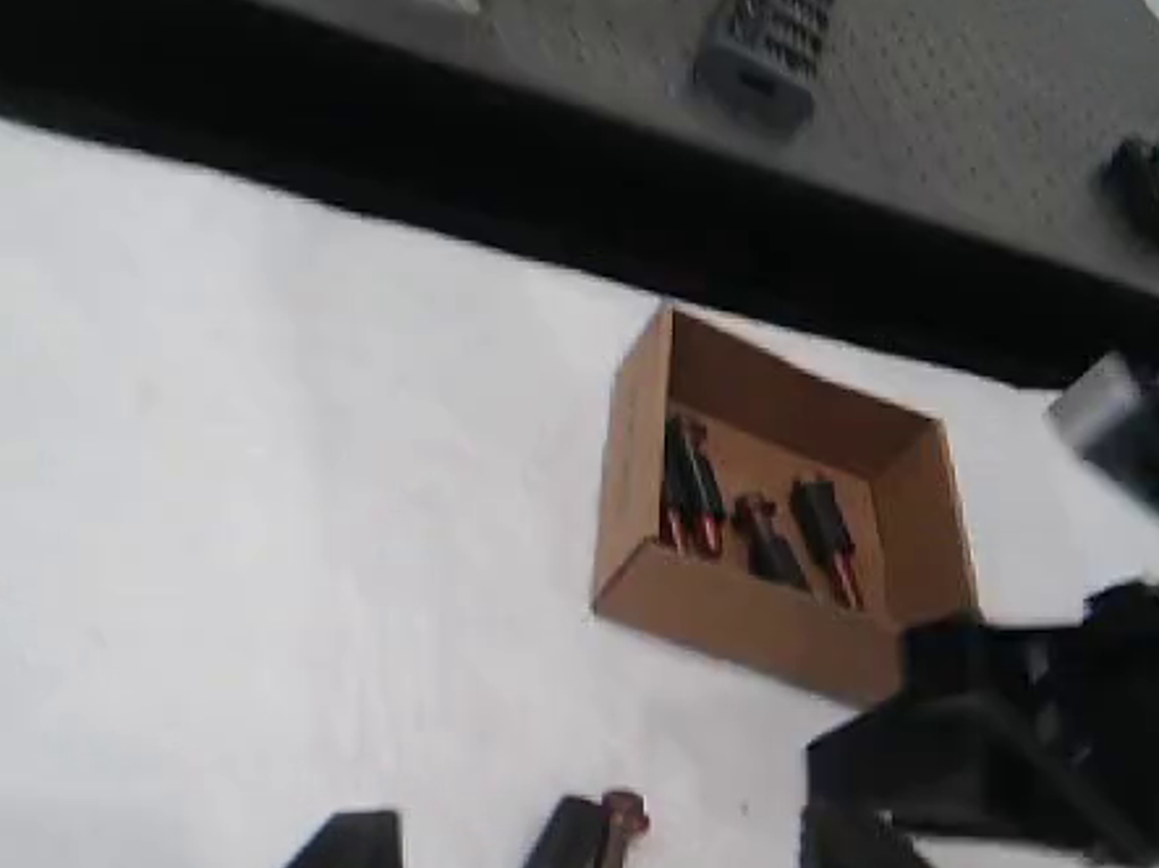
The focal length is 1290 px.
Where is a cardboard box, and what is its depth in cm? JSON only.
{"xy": [754, 618], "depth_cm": 48.8}
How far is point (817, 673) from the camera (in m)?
0.511
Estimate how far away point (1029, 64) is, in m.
0.953
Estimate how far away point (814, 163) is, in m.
0.700
